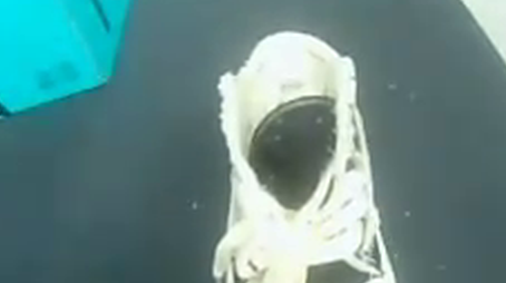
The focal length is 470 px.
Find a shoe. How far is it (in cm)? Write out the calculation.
Position in the image: (306, 279)
Edges: (225, 234), (373, 205)
Apparent span = sqrt((373 - 225)^2 + (234 - 205)^2) = 151 px
Physical span ≈ 8.0 cm
Distance from the camera = focal length * physical span / apparent span = 470 * 8.0 / 151 = 24.9 cm
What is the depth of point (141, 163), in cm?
36.6
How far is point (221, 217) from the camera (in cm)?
33.1
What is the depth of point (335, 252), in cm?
23.3
